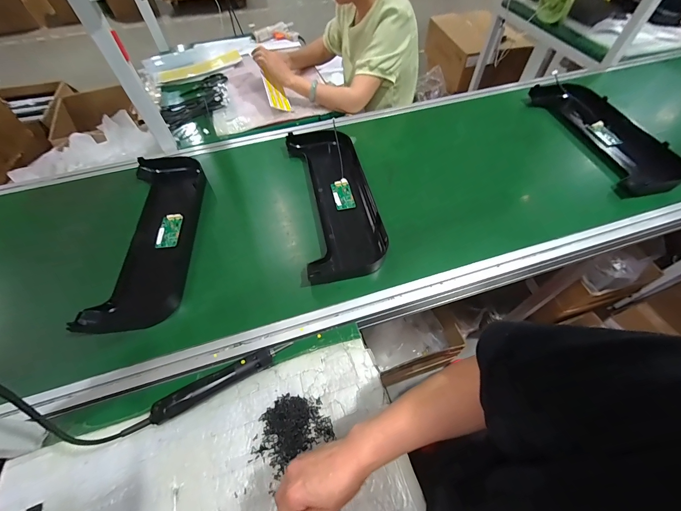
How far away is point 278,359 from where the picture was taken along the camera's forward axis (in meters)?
0.538

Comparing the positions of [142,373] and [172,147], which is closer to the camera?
[142,373]

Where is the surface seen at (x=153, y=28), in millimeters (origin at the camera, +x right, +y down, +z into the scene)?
(-801, -970, 1245)

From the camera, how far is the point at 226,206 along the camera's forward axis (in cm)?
78.9

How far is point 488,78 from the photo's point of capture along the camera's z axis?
6.003 ft

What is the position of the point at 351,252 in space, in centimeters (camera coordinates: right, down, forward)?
(2.4, -0.8, 67.0)

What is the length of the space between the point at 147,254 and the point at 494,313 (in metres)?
1.322

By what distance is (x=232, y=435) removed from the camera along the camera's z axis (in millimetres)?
468

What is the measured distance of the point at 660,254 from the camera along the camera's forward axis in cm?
103.2

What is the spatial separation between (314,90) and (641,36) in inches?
59.92

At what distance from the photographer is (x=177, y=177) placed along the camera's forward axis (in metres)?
0.800

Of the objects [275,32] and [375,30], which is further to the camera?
[275,32]

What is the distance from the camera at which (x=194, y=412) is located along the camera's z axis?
1.599 ft

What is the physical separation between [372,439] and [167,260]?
0.579m

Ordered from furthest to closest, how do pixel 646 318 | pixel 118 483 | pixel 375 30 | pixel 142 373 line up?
pixel 646 318 > pixel 375 30 > pixel 142 373 > pixel 118 483

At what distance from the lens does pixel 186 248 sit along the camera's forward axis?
69.2 cm

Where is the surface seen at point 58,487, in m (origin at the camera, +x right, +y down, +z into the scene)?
(-0.422, 0.347, 0.437)

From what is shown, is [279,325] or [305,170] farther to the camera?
[305,170]

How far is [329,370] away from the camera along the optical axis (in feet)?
1.723

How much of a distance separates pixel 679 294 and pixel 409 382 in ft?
3.675

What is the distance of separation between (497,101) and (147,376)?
1285mm

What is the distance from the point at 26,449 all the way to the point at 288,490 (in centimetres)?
44.8

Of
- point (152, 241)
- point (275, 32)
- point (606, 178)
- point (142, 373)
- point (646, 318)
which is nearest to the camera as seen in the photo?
point (142, 373)
